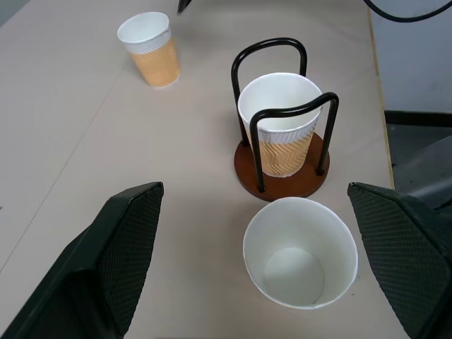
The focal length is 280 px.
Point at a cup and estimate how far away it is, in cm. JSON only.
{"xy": [159, 52], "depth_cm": 37.6}
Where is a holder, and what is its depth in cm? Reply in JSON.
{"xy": [309, 178], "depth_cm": 29.7}
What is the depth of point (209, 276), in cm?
26.6
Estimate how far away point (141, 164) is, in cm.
35.5
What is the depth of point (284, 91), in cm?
26.4
